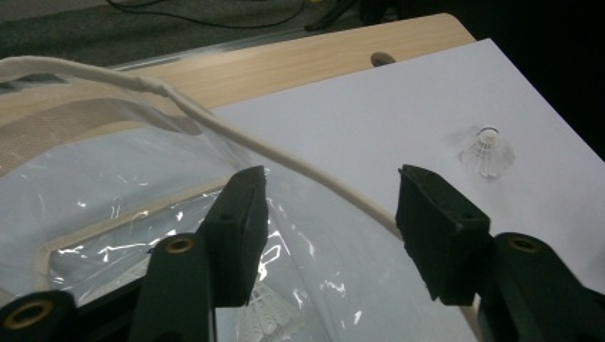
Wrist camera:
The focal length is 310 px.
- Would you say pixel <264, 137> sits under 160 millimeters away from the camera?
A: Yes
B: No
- B
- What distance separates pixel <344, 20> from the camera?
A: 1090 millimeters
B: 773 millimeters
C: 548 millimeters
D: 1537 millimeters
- D
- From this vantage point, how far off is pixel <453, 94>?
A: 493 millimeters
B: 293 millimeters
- A
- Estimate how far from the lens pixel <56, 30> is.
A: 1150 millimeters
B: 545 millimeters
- A
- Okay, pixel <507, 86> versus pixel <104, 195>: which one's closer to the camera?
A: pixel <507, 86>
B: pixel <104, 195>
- B
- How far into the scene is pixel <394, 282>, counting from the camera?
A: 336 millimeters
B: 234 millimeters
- A
